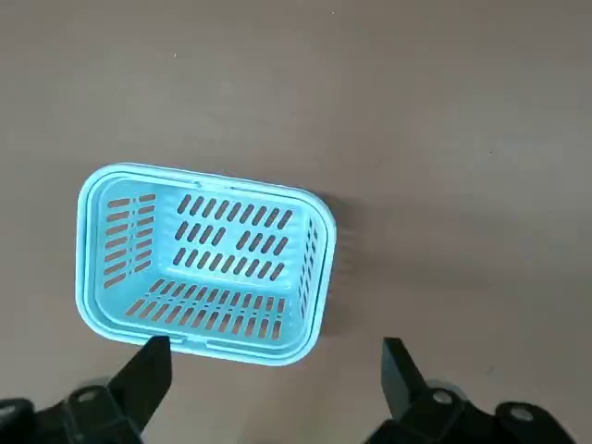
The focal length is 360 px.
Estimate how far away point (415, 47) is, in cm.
55.7
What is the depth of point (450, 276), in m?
0.624
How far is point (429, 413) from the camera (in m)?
0.089
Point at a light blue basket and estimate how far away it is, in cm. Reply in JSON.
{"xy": [215, 263], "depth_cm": 63.5}
